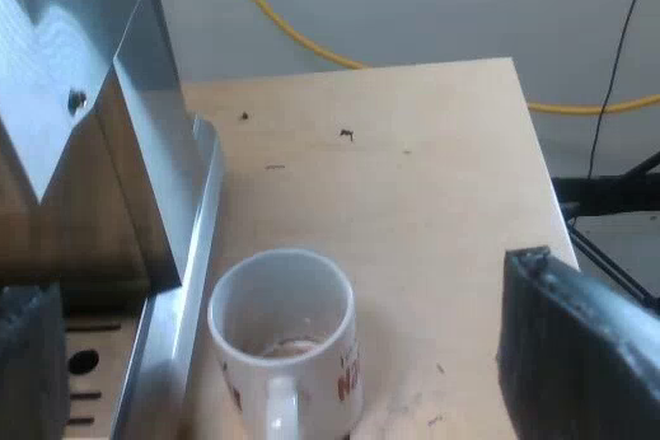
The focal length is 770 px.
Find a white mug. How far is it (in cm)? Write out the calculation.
Pixel: (327, 377)
Endpoints: (217, 353), (356, 339)
Size in pixels = sqrt((356 - 217)**2 + (353 - 339)**2) = 140 px
Actual size ~ 7.6 cm
Depth = focal length * actual size / size in pixels = 770 * 7.6 / 140 = 41.8 cm
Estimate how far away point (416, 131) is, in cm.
67.1
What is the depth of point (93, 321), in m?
0.488
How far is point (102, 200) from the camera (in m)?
0.463
